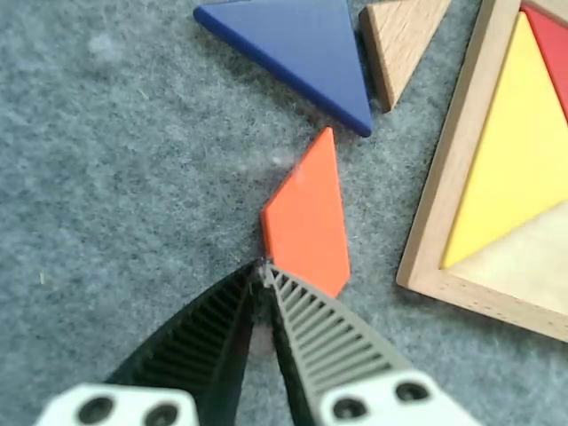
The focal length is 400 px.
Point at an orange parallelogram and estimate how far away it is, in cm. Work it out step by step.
Pixel: (306, 219)
Opposite edges: (261, 220), (343, 210)
Size in pixels = sqrt((343 - 261)^2 + (220 - 210)^2) = 83 px
Real size: about 2.6 cm
Distance from the camera = focal length * real size / size in pixels = 400 * 2.6 / 83 = 12.5 cm
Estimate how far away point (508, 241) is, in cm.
14.7
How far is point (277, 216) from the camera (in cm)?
11.9
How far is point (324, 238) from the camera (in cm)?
12.3
